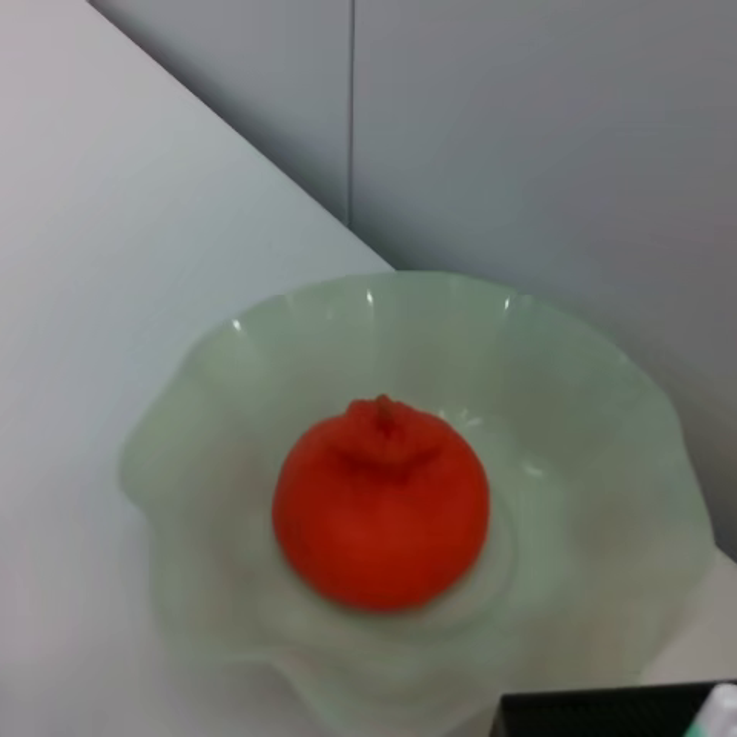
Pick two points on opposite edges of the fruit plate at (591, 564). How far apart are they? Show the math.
Actual span ~ 20.6 cm
Opposite edges: (151, 573), (679, 425)
Span in the image = sqrt((679 - 151)**2 + (573 - 425)**2) = 548 px
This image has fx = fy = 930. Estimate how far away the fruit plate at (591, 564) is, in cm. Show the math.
Depth = focal length * actual span / span in the image = 930 * 20.6 / 548 = 35.0 cm
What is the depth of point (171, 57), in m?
0.640
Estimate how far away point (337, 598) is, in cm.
35.3
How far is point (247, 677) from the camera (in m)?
0.346
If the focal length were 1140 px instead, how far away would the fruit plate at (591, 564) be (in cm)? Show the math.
Depth = focal length * actual span / span in the image = 1140 * 20.6 / 548 = 42.9 cm
